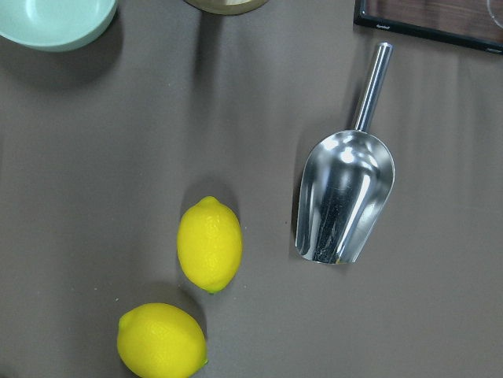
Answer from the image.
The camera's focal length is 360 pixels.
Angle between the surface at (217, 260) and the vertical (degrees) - 78 deg
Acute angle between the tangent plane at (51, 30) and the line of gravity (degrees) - 75 deg
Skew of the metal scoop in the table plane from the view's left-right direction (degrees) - 82 deg
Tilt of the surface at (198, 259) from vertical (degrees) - 66 deg
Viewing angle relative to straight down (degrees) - 8 deg
